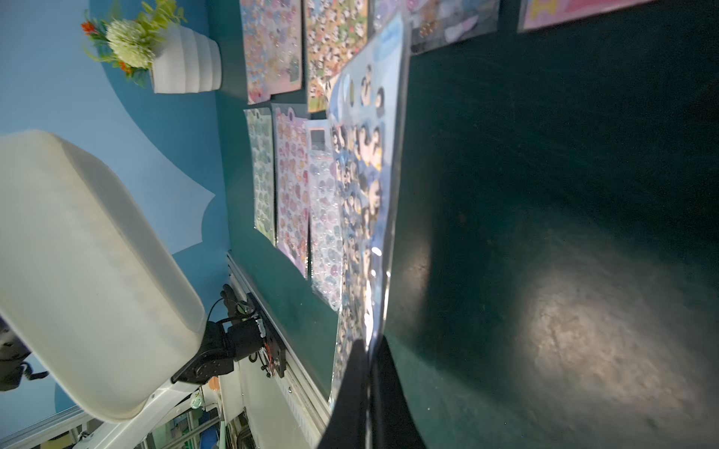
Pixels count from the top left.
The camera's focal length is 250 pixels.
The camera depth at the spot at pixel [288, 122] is 0.313 m.
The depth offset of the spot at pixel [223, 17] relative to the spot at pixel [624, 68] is 0.366 m.
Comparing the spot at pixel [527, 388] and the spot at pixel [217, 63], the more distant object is the spot at pixel [217, 63].
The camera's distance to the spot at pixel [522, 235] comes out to 0.129 m.
